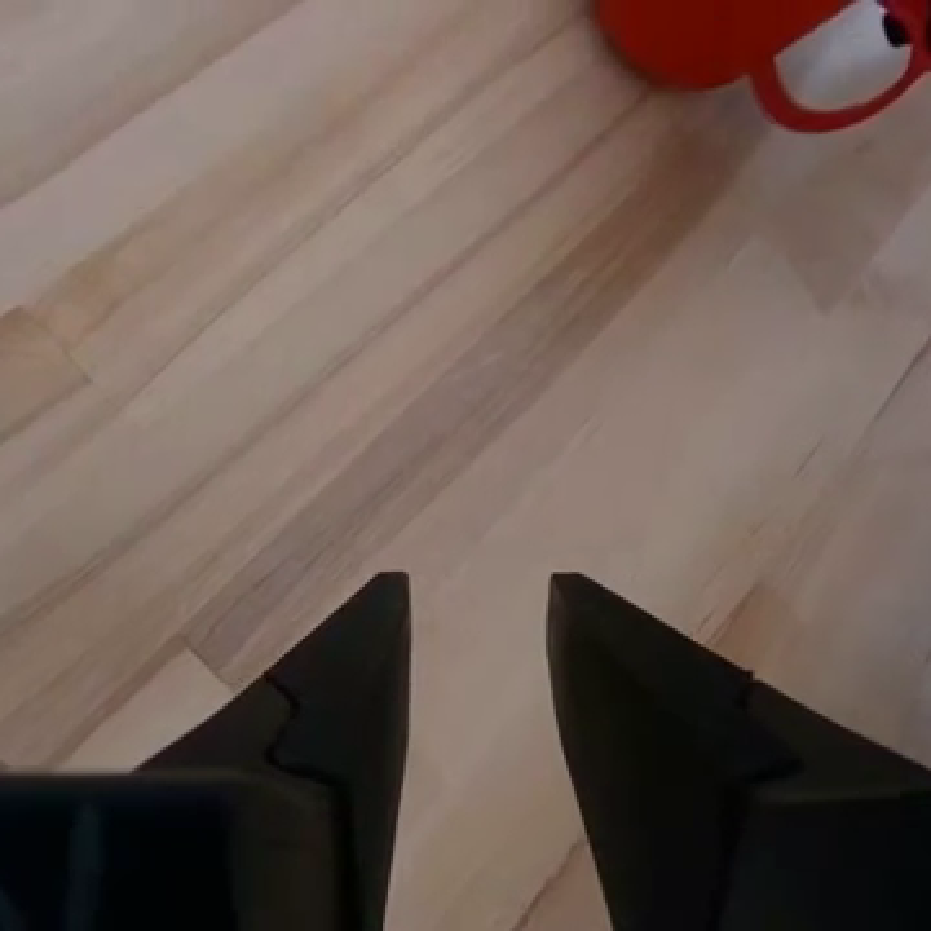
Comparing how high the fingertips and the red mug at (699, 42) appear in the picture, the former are lower.
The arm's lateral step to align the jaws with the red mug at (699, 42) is 9 cm right.
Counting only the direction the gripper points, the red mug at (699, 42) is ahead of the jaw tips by 24 cm.
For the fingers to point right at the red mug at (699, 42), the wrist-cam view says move up.
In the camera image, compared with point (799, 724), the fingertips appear higher.
